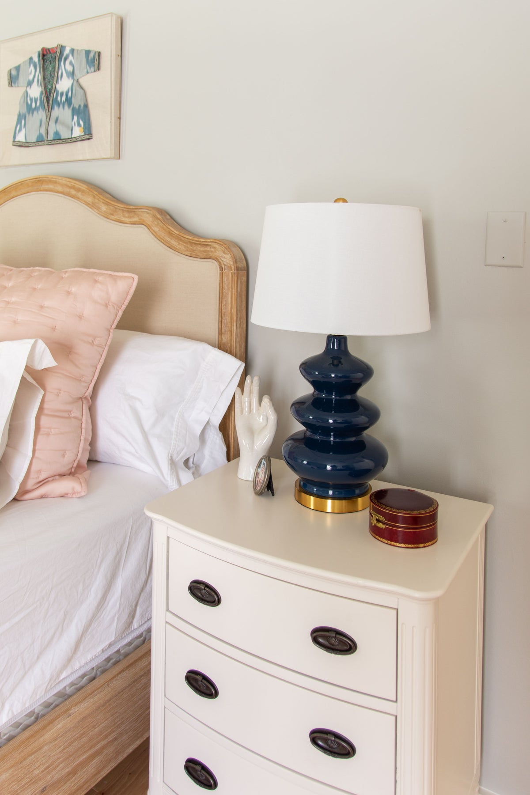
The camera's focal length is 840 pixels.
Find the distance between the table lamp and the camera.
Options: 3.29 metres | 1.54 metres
1.54 metres
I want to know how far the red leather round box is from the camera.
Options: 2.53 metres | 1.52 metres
1.52 metres
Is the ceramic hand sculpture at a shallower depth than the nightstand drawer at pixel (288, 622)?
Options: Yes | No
No
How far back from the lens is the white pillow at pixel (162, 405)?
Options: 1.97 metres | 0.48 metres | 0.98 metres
1.97 metres
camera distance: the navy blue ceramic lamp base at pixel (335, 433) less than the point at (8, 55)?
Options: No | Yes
Yes
